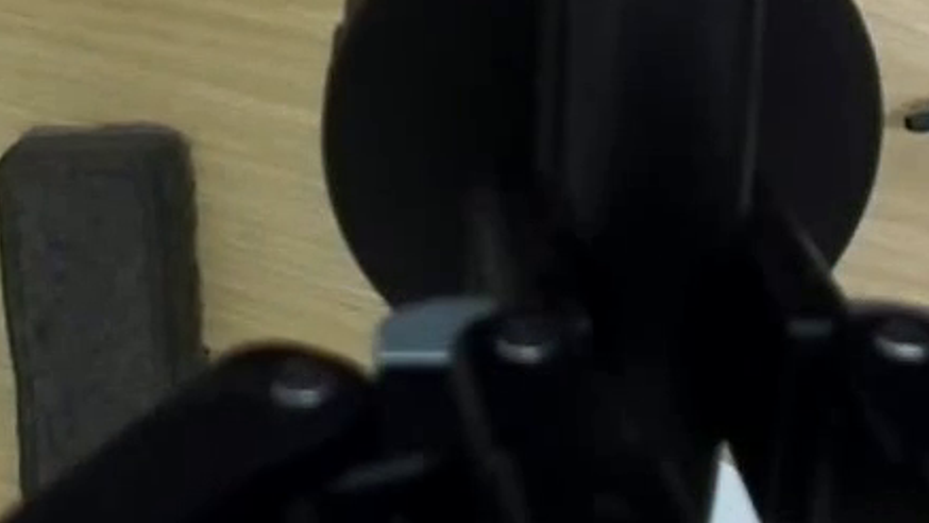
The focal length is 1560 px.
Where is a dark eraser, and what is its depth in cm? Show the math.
Pixel: (90, 183)
Edge pixels: (5, 312), (198, 297)
Apparent size = √((198 − 5)² + (312 − 297)²) = 194 px
Real size ≈ 5.4 cm
Distance from the camera = focal length × real size ÷ apparent size = 1560 × 5.4 ÷ 194 = 43.4 cm
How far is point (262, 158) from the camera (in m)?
0.439
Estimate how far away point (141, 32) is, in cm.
43.8
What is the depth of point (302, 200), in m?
0.440
